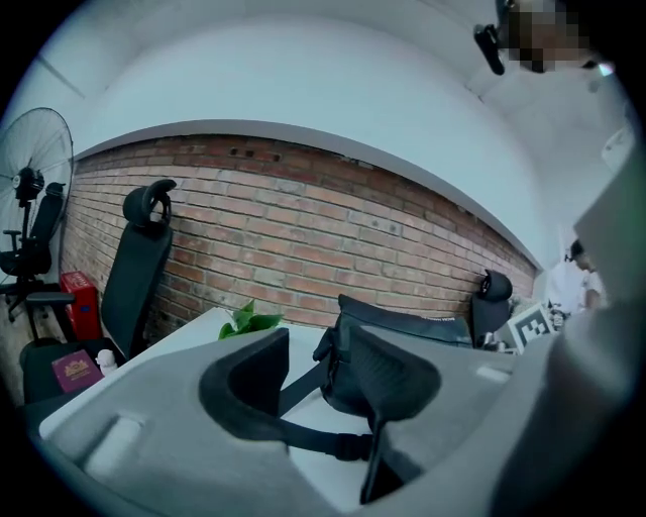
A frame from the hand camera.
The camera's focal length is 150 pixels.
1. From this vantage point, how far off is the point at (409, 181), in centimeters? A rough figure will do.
approx. 60 centimetres
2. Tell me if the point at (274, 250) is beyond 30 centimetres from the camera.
yes
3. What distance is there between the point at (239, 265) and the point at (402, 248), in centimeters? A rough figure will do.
approx. 64 centimetres
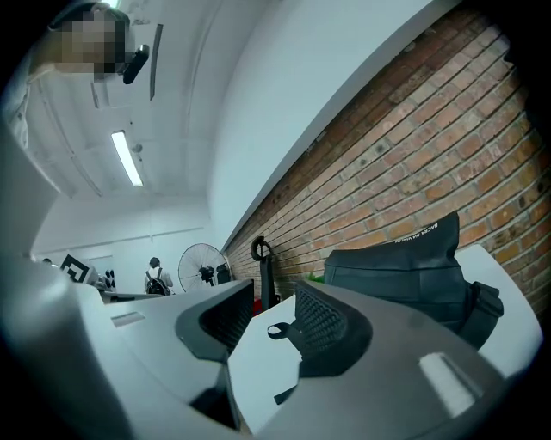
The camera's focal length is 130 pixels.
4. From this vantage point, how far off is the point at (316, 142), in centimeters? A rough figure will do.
approx. 59 centimetres
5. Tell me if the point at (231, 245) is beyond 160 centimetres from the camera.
yes
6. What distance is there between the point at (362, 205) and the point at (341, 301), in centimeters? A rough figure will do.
approx. 52 centimetres
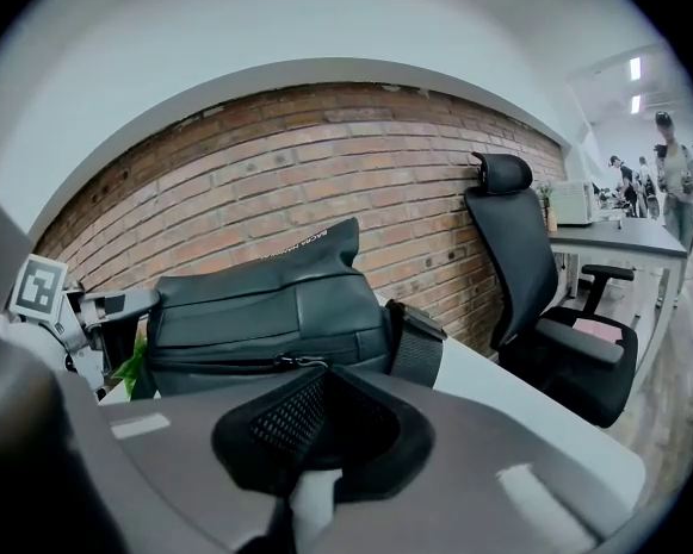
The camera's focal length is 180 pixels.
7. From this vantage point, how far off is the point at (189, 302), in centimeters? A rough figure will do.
approx. 15 centimetres
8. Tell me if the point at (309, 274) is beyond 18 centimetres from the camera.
no
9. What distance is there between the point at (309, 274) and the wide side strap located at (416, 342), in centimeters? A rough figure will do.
approx. 9 centimetres
